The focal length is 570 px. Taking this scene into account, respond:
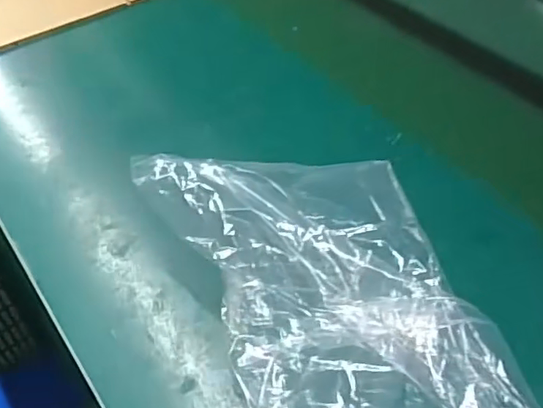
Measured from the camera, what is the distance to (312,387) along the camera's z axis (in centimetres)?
44.7

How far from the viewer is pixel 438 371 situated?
18.62 inches

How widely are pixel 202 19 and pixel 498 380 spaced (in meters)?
0.658

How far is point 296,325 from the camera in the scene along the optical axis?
499 mm

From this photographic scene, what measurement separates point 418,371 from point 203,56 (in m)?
0.557

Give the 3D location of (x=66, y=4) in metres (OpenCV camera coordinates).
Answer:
(-0.324, -0.308, 0.891)

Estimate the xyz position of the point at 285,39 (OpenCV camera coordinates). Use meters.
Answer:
(0.016, -0.231, 0.842)

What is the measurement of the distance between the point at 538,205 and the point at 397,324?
15.37 inches

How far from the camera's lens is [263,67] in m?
0.823

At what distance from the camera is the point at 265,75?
816 mm

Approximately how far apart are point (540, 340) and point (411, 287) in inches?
6.31

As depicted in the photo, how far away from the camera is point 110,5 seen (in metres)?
0.897

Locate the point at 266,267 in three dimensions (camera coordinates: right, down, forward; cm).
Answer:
(-0.7, 6.0, 52.7)

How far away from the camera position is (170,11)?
0.893m

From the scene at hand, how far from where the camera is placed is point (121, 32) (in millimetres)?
868

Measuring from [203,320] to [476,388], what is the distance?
0.234 meters

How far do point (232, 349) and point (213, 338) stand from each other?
0.030 metres

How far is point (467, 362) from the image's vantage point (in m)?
0.469
